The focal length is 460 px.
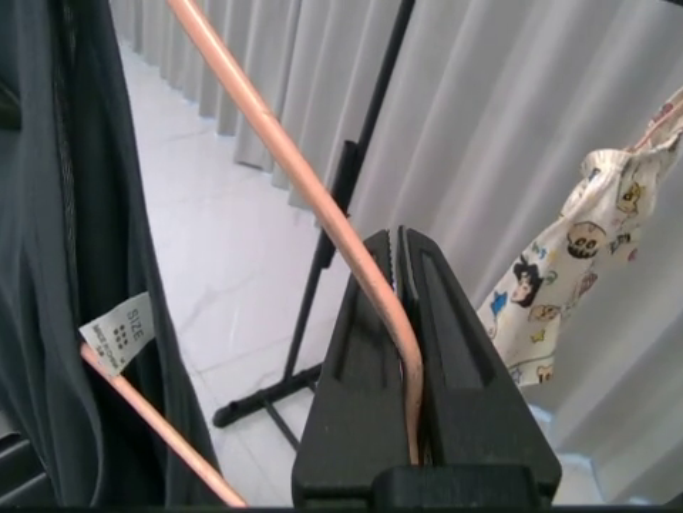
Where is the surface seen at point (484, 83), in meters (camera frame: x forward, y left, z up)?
(1.284, -0.407, 0.493)

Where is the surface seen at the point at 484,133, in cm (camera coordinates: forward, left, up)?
(131.7, -41.7, 35.9)

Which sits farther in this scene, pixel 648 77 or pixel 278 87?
pixel 278 87

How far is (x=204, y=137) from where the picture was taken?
2.187 meters

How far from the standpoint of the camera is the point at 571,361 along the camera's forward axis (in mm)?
1266

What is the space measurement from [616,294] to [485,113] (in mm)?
608

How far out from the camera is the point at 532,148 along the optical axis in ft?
3.981

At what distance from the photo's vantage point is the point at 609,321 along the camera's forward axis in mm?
1157

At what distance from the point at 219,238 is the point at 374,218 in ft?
1.858

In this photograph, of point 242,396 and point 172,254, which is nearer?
point 242,396

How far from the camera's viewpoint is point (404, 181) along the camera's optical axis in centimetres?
151.9

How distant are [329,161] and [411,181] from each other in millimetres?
390

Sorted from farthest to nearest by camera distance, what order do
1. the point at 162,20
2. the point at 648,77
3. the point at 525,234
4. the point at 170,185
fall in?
1. the point at 162,20
2. the point at 170,185
3. the point at 525,234
4. the point at 648,77

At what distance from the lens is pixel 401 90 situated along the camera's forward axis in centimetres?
145.4

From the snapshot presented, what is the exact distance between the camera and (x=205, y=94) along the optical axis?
228.4 centimetres

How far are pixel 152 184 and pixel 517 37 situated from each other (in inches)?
54.22

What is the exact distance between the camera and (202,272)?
1.500m

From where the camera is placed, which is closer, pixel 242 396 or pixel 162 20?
pixel 242 396

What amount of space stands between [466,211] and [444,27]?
0.534m

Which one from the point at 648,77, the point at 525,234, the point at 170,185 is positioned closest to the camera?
the point at 648,77

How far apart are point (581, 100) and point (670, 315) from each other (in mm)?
548

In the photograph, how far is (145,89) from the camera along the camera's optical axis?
243.9 centimetres

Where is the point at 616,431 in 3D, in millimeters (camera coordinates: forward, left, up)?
(1191, -738, -468)
